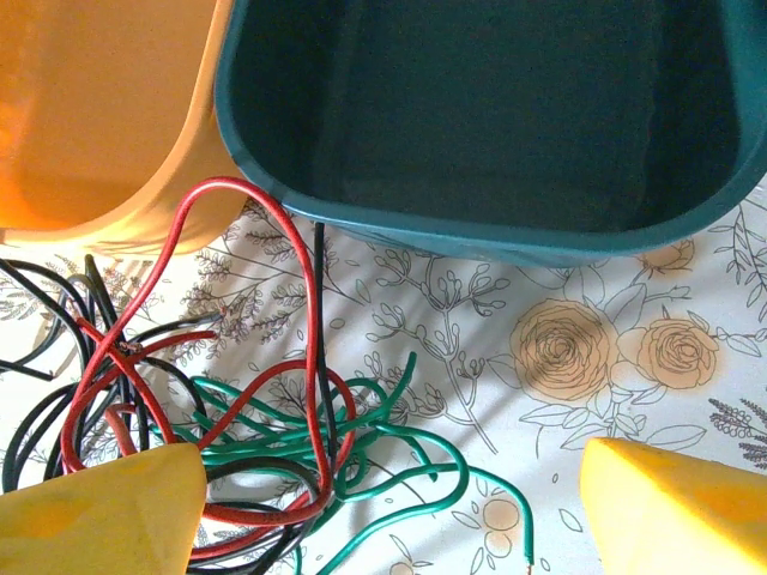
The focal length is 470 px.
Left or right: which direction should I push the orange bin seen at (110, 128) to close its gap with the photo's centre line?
Right.
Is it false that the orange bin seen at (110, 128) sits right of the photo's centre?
Yes.
